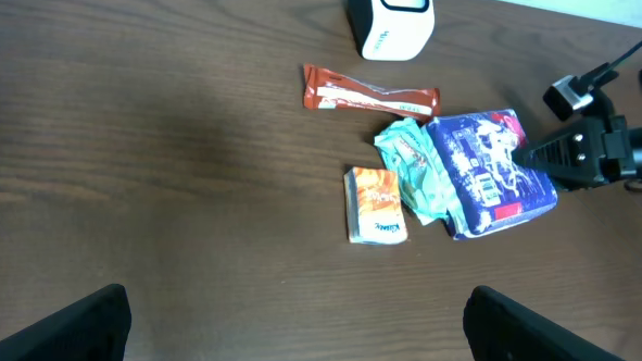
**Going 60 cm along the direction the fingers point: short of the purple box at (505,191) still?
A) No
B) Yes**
A)

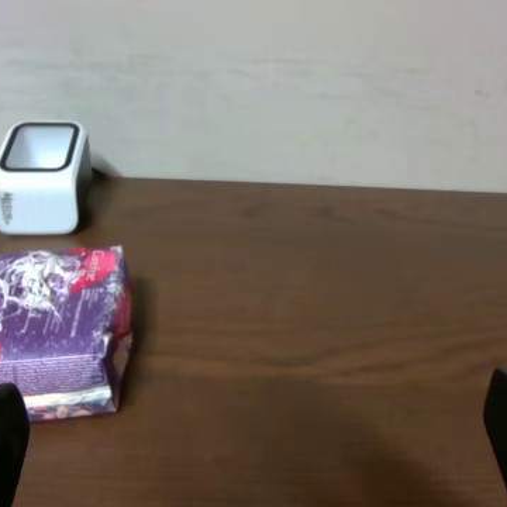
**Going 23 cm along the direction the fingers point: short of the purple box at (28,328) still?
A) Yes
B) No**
B)

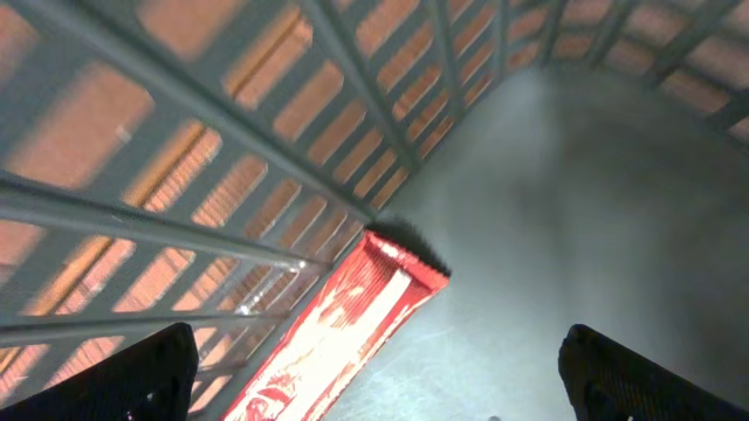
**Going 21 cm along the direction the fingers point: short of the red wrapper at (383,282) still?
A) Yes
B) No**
B)

